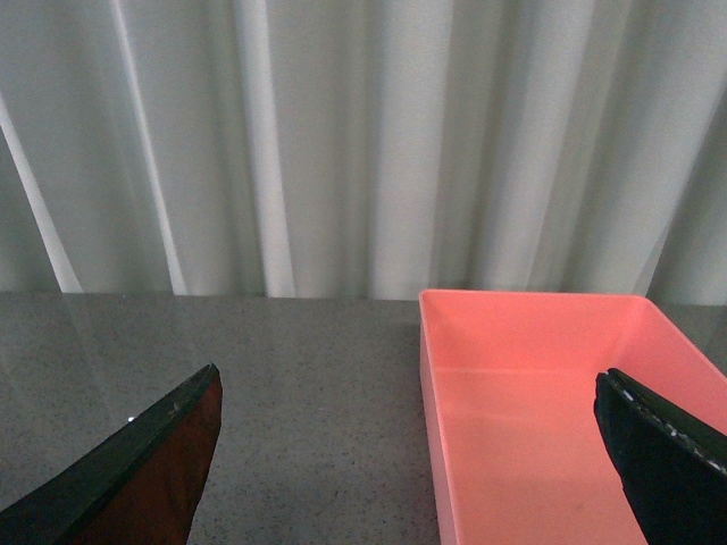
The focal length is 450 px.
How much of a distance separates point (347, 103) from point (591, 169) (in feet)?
1.07

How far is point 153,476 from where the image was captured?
0.07 meters

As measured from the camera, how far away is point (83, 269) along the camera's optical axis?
2.157 ft

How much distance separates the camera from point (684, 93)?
1.645 ft

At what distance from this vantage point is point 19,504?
0.205ft

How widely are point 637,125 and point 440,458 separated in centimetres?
47.3

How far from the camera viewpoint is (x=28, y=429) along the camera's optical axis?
445mm

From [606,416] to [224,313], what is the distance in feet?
1.95

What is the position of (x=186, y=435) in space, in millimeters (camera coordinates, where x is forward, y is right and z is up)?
(84, -33, -29)

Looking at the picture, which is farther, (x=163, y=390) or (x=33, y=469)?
(x=163, y=390)

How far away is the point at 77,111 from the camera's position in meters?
0.56

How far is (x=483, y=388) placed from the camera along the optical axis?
505mm

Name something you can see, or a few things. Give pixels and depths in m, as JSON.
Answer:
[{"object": "bin", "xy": [546, 396], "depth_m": 0.493}]

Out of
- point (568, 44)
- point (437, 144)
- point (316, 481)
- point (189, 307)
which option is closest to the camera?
point (316, 481)

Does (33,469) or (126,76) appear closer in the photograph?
(33,469)

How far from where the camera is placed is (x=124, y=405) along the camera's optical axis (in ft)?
1.56

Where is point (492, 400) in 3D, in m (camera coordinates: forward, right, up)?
(0.489, 0.139, -0.132)

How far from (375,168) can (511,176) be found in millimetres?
172
